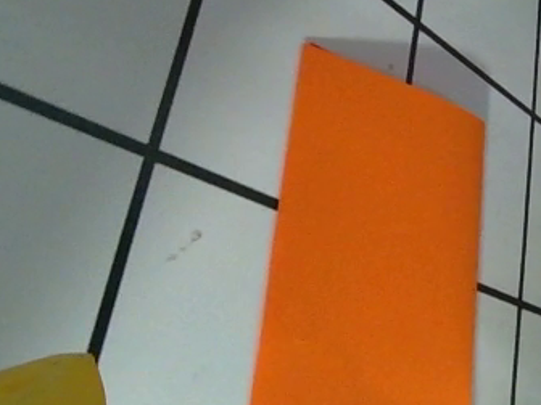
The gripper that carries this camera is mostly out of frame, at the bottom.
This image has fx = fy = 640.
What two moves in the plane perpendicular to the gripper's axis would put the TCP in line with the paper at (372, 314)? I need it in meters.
Right 0.005m; down 0.081m.
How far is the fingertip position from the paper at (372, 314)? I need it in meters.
0.139m.
